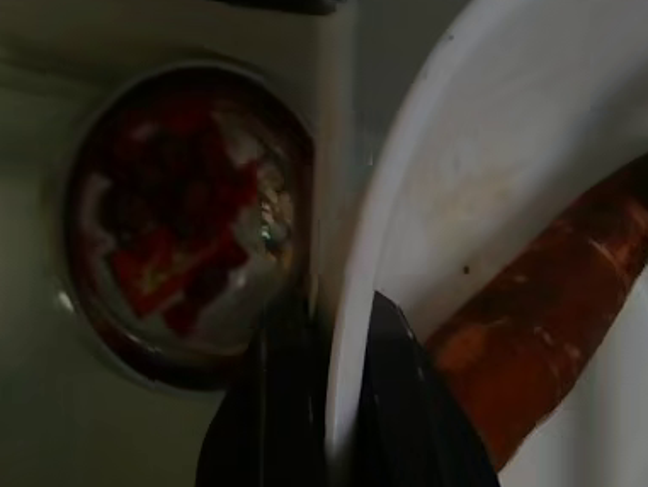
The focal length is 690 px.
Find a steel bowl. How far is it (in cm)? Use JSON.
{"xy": [182, 218], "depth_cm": 39.9}
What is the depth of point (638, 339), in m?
0.17
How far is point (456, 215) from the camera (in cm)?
13.6
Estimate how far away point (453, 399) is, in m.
0.07
